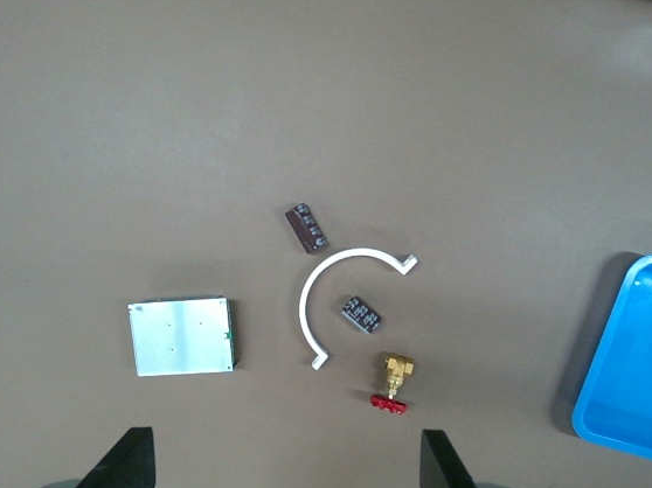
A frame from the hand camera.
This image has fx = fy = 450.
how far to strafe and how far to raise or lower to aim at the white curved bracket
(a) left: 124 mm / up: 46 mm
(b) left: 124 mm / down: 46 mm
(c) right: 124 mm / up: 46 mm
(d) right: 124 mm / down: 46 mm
c
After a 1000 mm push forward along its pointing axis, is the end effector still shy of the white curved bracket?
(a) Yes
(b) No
b
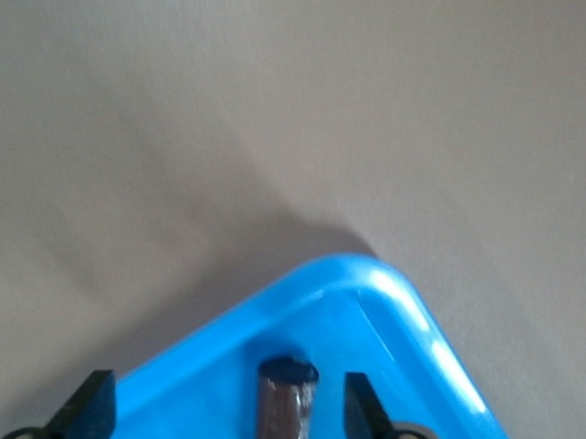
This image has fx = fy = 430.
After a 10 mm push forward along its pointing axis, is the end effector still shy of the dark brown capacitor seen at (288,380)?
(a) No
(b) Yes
b
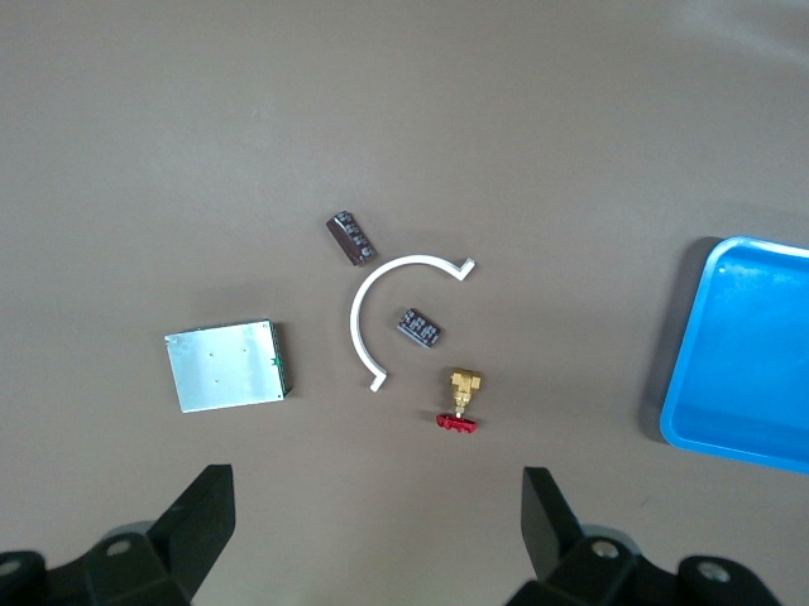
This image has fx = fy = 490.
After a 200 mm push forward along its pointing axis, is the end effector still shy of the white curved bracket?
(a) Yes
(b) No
a
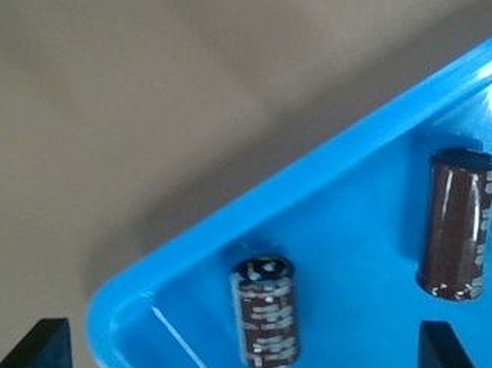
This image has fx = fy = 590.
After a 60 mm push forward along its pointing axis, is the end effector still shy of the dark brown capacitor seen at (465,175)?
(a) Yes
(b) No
a
